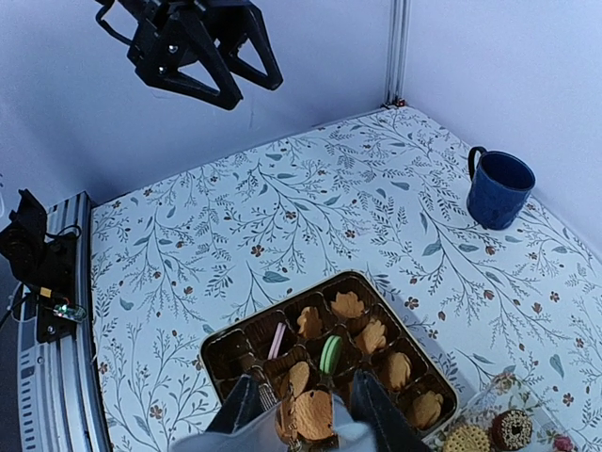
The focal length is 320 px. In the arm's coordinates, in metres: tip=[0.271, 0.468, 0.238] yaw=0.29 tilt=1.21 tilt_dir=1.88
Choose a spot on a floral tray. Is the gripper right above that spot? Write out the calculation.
Floral tray: at (506, 393)
Spot straight below the gripper: (319, 440)
Offset right in the image ≈ 0.201 m
Offset up in the image ≈ 0.023 m
Image right, in the arm's axes = (cos(yaw), sin(yaw)) = (cos(0.29), sin(0.29)) = (0.958, 0.286)
Image up, in the arm's axes = (-sin(yaw), cos(yaw)) = (-0.286, 0.958)
Move = offset right × image right + offset up × image up = 0.201 × (0.958, 0.286) + 0.023 × (-0.286, 0.958) = (0.186, 0.080) m
Goal = tip + move = (0.271, 0.468) + (0.186, 0.080) = (0.457, 0.548) m
Length of the move = √(0.186² + 0.080²) = 0.202 m
Lined up (within 0.02 m)? 0.202 ≥ 0.02, so no
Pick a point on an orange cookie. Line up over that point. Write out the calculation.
Orange cookie: at (371, 339)
Spot straight below the gripper: (319, 440)
Offset right in the image ≈ 0.054 m
Offset up in the image ≈ 0.096 m
Image right, in the arm's axes = (cos(yaw), sin(yaw)) = (cos(0.29), sin(0.29)) = (0.958, 0.286)
Image up, in the arm's axes = (-sin(yaw), cos(yaw)) = (-0.286, 0.958)
Move = offset right × image right + offset up × image up = 0.054 × (0.958, 0.286) + 0.096 × (-0.286, 0.958) = (0.024, 0.107) m
Goal = tip + move = (0.271, 0.468) + (0.024, 0.107) = (0.295, 0.575) m
Length of the move = √(0.024² + 0.107²) = 0.110 m
Already lined up (within 0.02 m)? 0.110 ≥ 0.02, so no
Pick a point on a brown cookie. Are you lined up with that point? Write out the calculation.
Brown cookie: at (310, 324)
Spot straight below the gripper: (319, 440)
Offset right in the image ≈ -0.004 m
Offset up in the image ≈ 0.116 m
Image right, in the arm's axes = (cos(yaw), sin(yaw)) = (cos(0.29), sin(0.29)) = (0.958, 0.286)
Image up, in the arm's axes = (-sin(yaw), cos(yaw)) = (-0.286, 0.958)
Move = offset right × image right + offset up × image up = -0.004 × (0.958, 0.286) + 0.116 × (-0.286, 0.958) = (-0.037, 0.110) m
Goal = tip + move = (0.271, 0.468) + (-0.037, 0.110) = (0.234, 0.578) m
Length of the move = √((-0.037)² + 0.110²) = 0.116 m
Lined up (within 0.02 m)? 0.116 ≥ 0.02, so no
